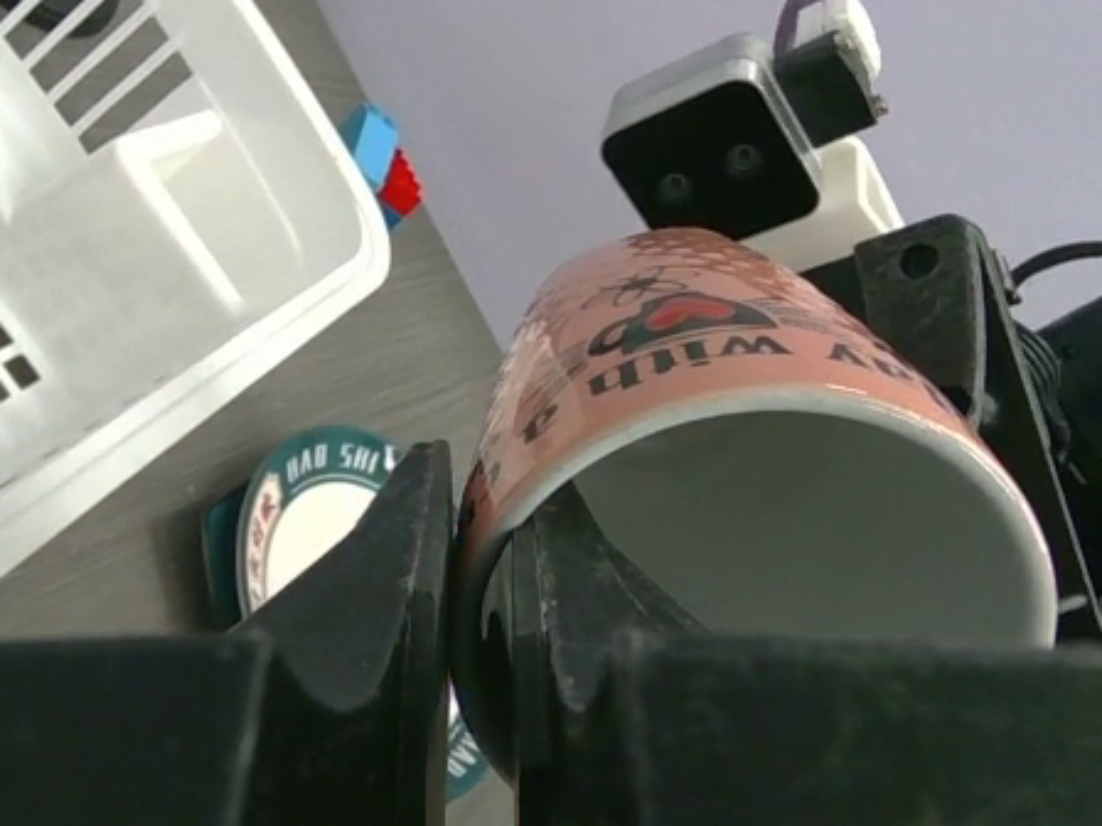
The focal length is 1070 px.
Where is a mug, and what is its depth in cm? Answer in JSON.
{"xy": [780, 470], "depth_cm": 15.0}
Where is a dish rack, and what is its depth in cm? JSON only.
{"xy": [55, 232], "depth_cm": 46.0}
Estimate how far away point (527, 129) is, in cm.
86.1
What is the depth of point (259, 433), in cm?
58.4
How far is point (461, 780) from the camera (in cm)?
53.6
